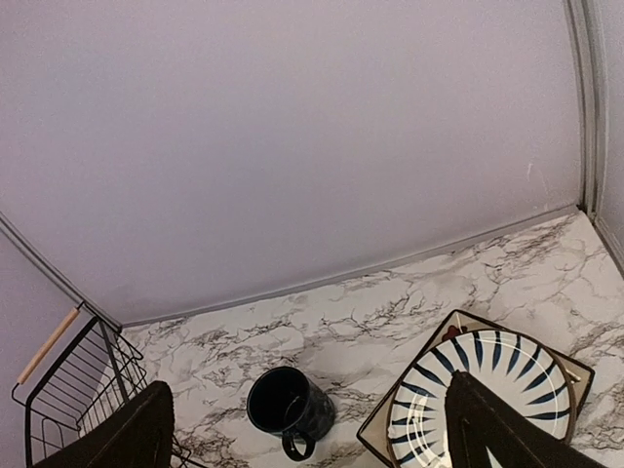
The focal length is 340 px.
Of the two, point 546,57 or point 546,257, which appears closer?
point 546,57

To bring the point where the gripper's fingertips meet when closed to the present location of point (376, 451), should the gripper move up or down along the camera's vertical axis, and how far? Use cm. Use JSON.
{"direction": "down", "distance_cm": 20.1}

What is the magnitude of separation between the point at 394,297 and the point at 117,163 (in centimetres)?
50.7

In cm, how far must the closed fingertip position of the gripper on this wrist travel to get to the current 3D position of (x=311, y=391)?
29.8

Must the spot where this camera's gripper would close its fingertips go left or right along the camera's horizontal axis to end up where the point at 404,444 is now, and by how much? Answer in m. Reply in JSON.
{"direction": "right", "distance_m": 0.108}

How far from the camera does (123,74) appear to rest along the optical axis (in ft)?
1.305

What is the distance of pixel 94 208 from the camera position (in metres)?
0.582

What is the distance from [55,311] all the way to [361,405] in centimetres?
83.6

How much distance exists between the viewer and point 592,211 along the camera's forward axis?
415 mm

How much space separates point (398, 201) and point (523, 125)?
8.64 inches

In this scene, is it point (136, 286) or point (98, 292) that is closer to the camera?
point (136, 286)

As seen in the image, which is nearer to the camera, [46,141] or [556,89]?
[556,89]

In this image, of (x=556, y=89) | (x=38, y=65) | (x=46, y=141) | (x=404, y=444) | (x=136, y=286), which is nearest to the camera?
(x=404, y=444)

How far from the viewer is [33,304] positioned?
2.239ft

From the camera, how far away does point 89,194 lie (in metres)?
0.560

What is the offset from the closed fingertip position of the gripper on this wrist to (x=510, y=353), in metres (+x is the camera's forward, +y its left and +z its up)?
(0.223, -0.235, -0.087)

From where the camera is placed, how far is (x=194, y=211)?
1.816 feet

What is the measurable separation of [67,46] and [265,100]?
0.327 metres

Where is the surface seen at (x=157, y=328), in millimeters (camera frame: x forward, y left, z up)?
(761, 364, -239)

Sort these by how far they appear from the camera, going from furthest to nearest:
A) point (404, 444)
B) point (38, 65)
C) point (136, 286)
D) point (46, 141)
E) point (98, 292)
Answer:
point (98, 292)
point (136, 286)
point (46, 141)
point (38, 65)
point (404, 444)

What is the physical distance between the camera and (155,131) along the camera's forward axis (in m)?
0.458

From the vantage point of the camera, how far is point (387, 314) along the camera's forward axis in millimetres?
485

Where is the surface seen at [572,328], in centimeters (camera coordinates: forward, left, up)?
(31.4, -33.5, -12.0)

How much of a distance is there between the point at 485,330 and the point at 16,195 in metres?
0.948

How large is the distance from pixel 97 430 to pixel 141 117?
0.480m

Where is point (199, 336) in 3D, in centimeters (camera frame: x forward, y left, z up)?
(65.9, 21.9, -22.0)

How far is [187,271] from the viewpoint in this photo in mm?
663
